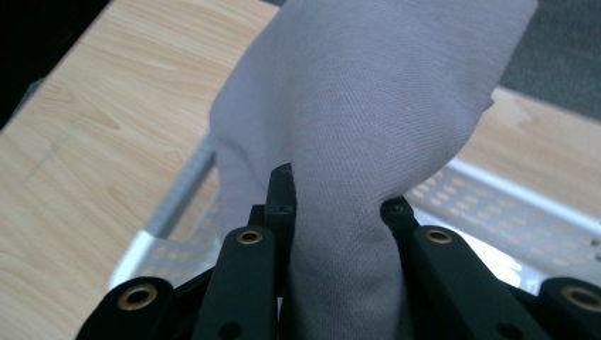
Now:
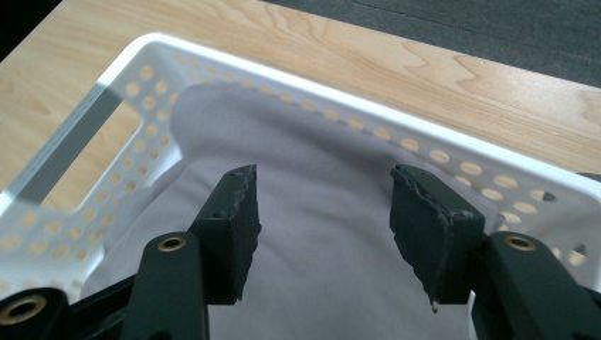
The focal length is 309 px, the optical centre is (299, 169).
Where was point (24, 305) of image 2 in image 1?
on the gripper
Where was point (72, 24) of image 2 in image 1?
[127, 32]
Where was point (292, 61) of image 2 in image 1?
hidden
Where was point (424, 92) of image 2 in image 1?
[488, 132]
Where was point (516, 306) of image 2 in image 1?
on the gripper
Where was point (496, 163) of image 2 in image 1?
[588, 229]
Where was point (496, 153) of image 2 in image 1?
[590, 223]
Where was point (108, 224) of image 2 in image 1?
[206, 245]
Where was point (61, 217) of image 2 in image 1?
[180, 245]
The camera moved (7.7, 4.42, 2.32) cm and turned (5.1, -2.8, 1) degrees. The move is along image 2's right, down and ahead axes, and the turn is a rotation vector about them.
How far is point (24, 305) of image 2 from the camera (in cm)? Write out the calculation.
In image 1: it moves with the camera, so can't triangulate
Depth by eye ≈ 5.4 cm
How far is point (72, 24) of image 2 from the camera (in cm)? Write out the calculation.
In image 1: (127, 32)
Lens distortion: small
Without the rotation = (127, 32) rotated by (-5.1, 2.8, -1) degrees = (150, 69)
Disparity in x = 150 - 72 = 78 px
Pixels from centre = 150 - 299 = -149 px
Depth = (focal length × move right - pixels from centre × move ahead) / disparity = (309 × 7.7 - (-149) × 2.32) / 78 = (2379.3 - (-345.68)) / 78 = 2724.98 / 78 = 34.9 cm
